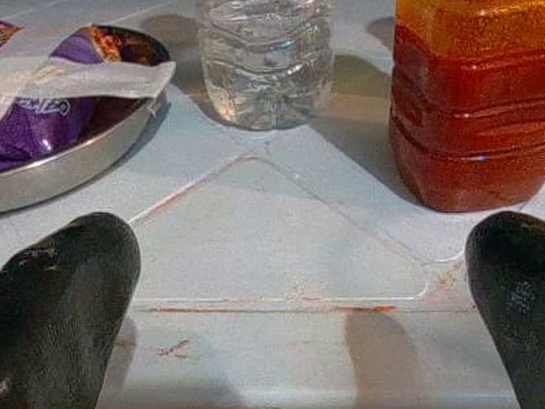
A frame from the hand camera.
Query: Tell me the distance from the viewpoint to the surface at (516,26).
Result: 6.1 inches
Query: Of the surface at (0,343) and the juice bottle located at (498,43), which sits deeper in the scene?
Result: the juice bottle located at (498,43)
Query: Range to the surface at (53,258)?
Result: 3.0 inches
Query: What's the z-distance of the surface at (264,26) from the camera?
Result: 9.0 inches
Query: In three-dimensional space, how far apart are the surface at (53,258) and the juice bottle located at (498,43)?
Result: 5.4 inches
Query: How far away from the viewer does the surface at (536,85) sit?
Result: 6.6 inches
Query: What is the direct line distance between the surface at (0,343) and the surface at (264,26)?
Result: 7.6 inches
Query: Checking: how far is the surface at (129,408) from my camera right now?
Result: 5.9 inches
